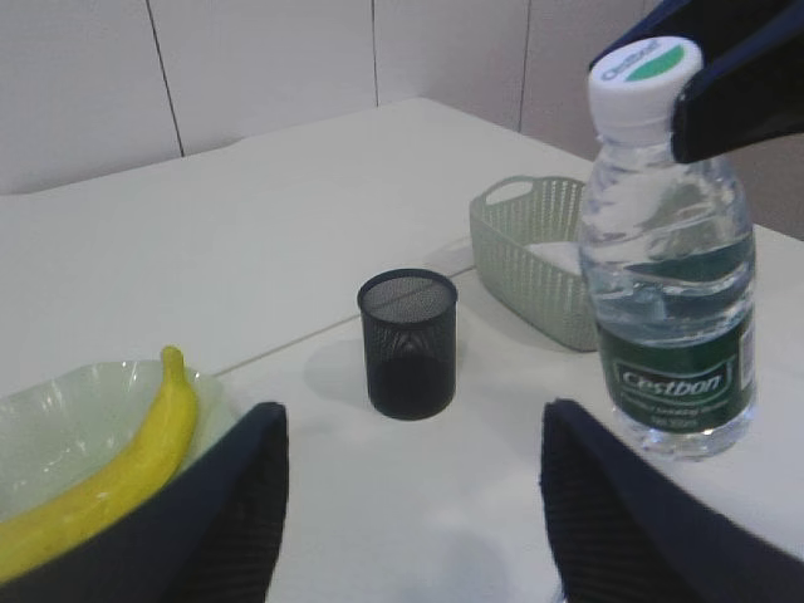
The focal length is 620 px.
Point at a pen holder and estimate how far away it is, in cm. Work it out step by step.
Position in the image: (407, 342)
Opposite edges: (407, 268), (407, 420)
Span in pixels = 420 - 268 = 152 px
Actual span ≈ 13.0 cm
Depth = focal length * actual span / span in pixels = 620 * 13.0 / 152 = 53.0 cm
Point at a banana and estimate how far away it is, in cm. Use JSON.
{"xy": [119, 471], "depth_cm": 44.7}
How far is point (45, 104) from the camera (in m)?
0.908
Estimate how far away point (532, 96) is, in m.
1.487
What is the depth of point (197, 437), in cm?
48.5
